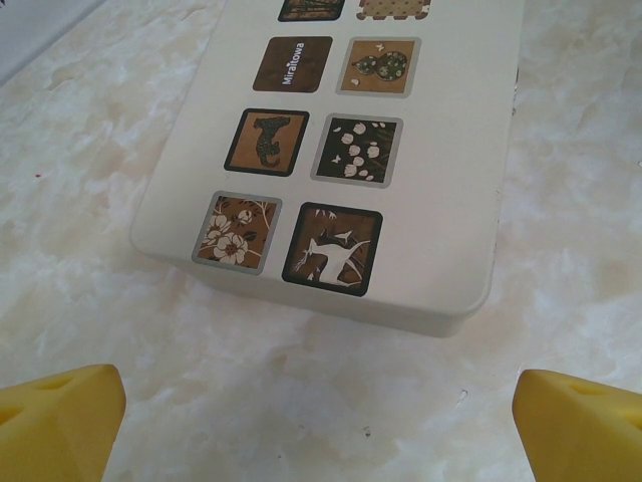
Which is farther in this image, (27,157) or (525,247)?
(27,157)

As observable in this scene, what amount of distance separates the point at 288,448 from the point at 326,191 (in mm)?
152

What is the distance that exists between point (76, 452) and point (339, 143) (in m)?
0.159

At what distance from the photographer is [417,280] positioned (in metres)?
0.163

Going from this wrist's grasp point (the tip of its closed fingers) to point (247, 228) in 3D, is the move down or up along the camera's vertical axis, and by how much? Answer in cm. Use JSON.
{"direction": "up", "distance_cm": 4.2}

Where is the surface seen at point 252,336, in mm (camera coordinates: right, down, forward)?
(-41, 61, 259)

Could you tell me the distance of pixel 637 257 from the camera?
0.220 meters

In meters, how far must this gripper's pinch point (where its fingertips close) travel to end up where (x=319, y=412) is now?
0.154

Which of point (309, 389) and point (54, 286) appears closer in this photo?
point (309, 389)

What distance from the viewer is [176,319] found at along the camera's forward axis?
0.278m

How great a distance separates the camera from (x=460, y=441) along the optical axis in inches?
8.27

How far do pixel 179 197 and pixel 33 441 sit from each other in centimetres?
15.5

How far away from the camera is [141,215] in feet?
0.691

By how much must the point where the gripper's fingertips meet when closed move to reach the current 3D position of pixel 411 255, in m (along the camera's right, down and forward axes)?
(0.040, -0.030, 0.073)

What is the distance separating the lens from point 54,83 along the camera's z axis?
0.411 m

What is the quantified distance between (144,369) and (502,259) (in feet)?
0.804

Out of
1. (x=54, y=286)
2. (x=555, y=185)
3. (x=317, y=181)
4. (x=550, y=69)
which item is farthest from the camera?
(x=54, y=286)

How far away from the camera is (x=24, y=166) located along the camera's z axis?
1.235 ft

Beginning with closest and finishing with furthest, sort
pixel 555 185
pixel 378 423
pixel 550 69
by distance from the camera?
1. pixel 378 423
2. pixel 555 185
3. pixel 550 69

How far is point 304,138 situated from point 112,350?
20.8 centimetres

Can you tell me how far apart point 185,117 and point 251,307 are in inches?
4.98

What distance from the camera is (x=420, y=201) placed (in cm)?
17.4

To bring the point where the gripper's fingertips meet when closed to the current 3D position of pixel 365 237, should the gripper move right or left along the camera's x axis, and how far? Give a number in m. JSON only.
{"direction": "right", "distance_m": 0.022}

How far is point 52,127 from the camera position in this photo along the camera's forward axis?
38.6cm

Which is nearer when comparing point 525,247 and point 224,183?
point 224,183

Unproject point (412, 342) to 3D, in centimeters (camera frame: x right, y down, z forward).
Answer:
(5.8, 5.8, 23.4)

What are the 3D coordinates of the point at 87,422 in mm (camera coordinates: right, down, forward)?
(-47, 37, 81)
